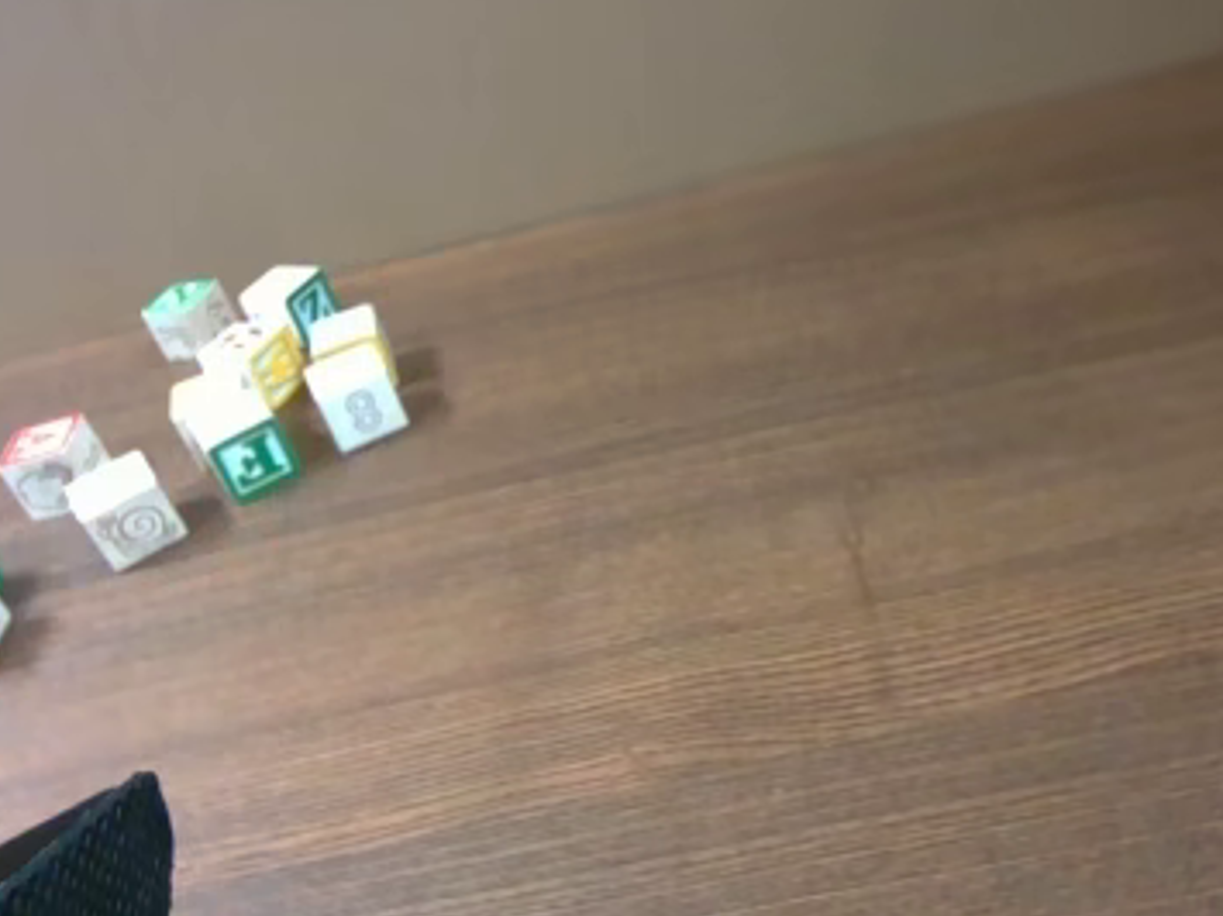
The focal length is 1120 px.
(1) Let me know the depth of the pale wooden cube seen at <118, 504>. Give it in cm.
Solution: 42.1 cm
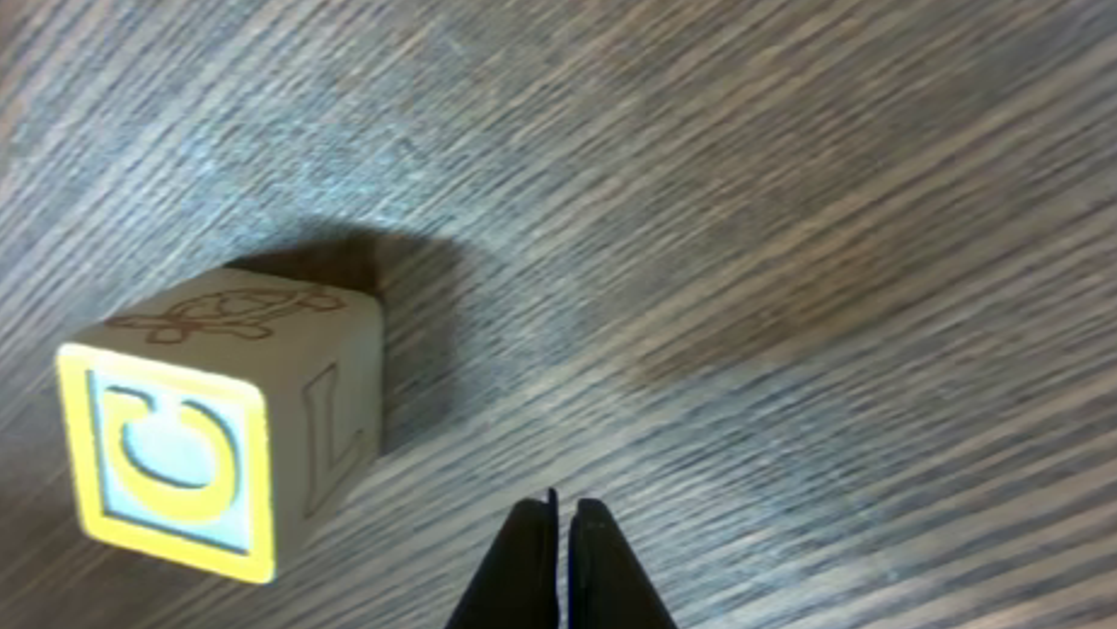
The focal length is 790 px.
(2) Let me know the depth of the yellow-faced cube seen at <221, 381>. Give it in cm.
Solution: 9.0 cm
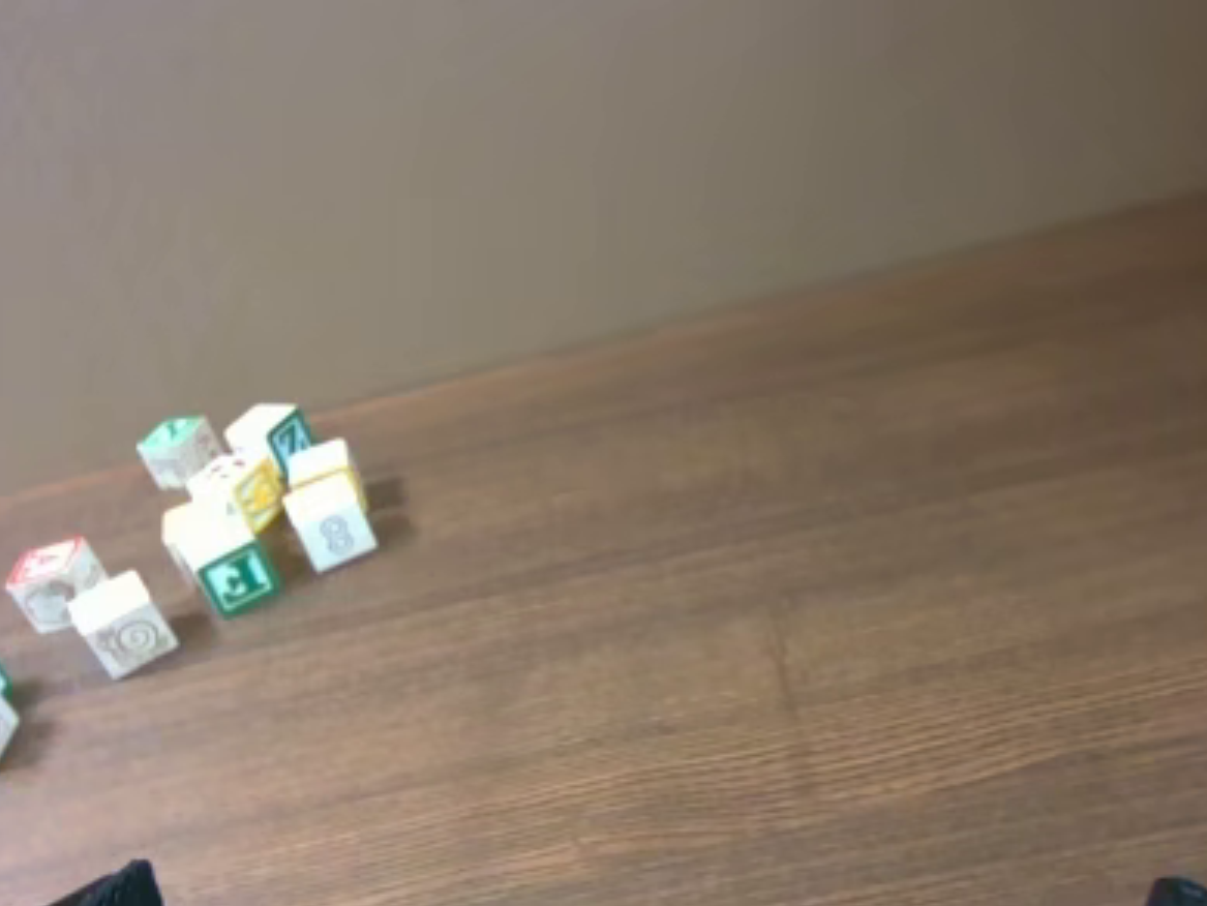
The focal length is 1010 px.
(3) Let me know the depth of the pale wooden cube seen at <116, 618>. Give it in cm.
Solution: 42.1 cm
